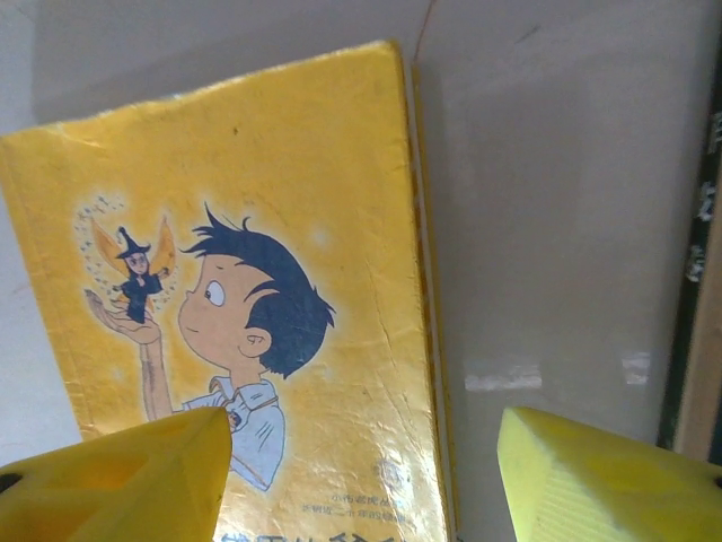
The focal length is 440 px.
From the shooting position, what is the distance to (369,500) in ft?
0.410

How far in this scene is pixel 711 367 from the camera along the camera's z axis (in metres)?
0.097

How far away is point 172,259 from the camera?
127 mm

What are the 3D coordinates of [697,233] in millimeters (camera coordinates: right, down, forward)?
(75, -8, 97)

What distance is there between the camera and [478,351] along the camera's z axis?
0.408 ft

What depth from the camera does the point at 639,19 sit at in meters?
0.093

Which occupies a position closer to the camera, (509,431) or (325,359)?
(509,431)

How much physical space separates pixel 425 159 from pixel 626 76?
47 mm

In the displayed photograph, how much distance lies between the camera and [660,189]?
0.326ft

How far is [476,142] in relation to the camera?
0.358 feet

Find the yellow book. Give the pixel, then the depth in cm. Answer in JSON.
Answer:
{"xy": [249, 294], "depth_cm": 11.9}

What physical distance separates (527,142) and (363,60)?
0.146 feet

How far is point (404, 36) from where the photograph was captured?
108 mm

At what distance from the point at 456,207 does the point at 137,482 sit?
9.1cm

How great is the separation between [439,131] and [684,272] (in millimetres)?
66

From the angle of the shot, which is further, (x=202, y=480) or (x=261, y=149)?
(x=261, y=149)

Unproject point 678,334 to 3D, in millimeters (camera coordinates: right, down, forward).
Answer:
(76, 15, 104)

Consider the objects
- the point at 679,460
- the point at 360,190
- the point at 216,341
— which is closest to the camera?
the point at 679,460
